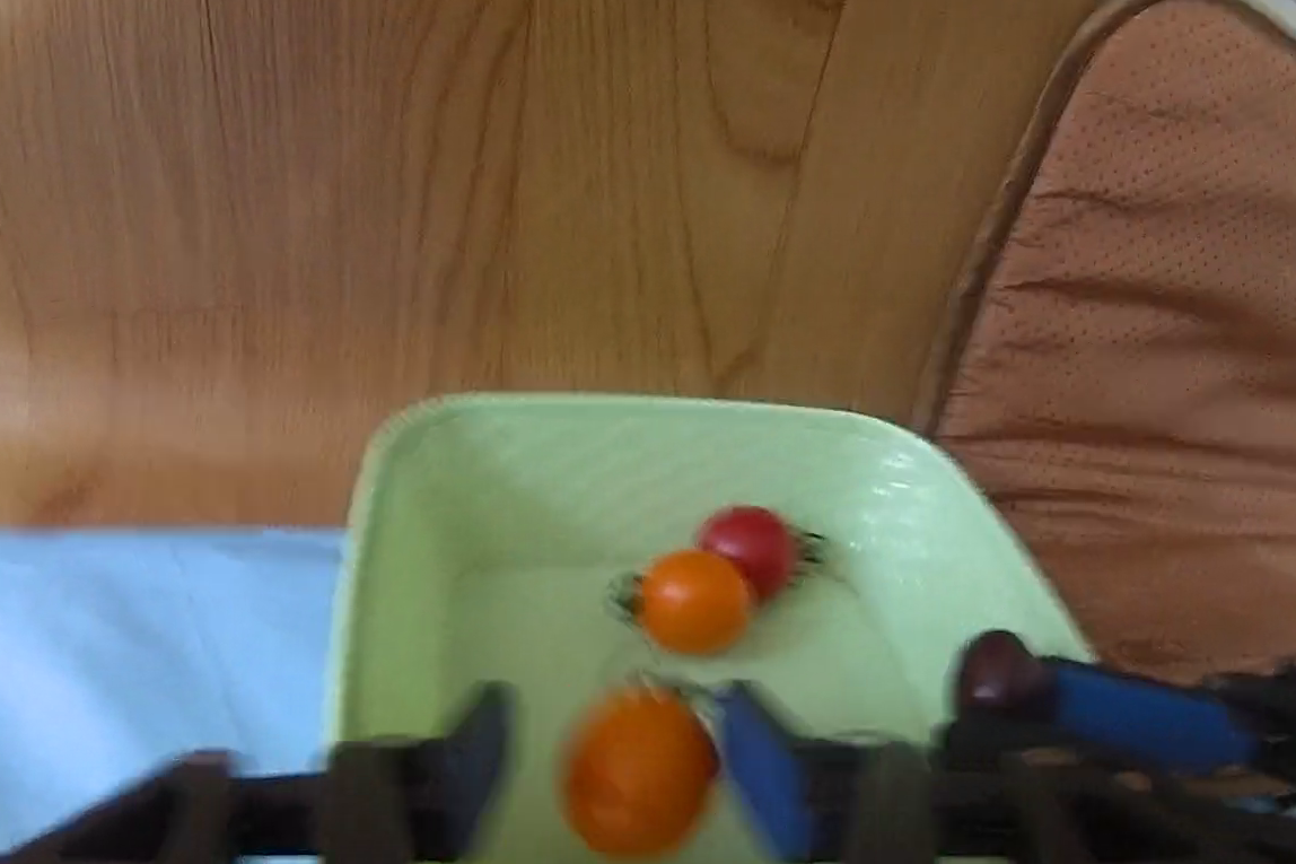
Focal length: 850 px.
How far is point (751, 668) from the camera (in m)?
0.23
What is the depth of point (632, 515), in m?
0.23
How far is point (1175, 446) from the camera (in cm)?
30.2
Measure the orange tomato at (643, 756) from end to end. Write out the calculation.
Actual size ≈ 3.2 cm
Edge pixels: (609, 856), (667, 689)
Size in pixels = sqrt((667 - 609)^2 + (856 - 689)^2) = 177 px
